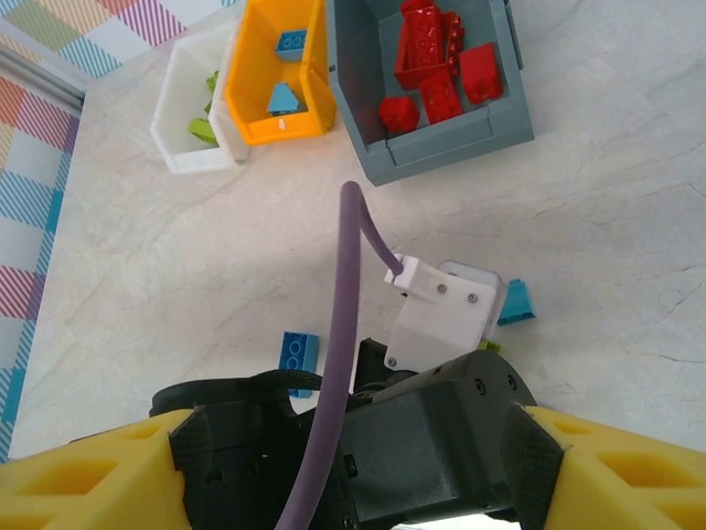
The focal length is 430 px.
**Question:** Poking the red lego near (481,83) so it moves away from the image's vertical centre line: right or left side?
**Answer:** Left.

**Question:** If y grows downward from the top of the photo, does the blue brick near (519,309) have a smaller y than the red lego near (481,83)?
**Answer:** No.

